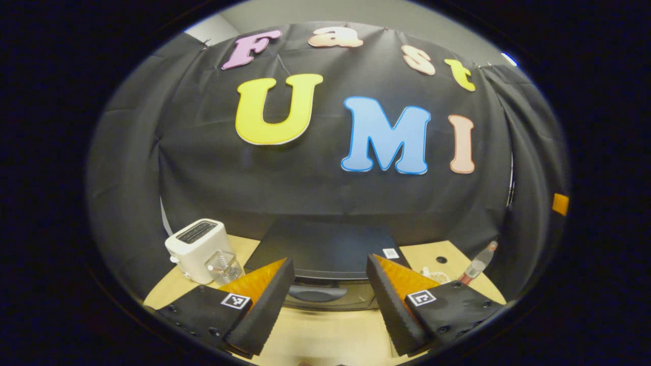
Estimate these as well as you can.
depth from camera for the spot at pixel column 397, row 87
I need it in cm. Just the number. 48.2
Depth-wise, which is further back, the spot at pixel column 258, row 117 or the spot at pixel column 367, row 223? spot at pixel column 367, row 223
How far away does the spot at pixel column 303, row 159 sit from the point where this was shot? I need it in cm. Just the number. 55.3
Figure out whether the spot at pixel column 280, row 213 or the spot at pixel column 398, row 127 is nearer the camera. spot at pixel column 398, row 127
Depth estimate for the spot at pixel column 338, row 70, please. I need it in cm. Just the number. 46.9
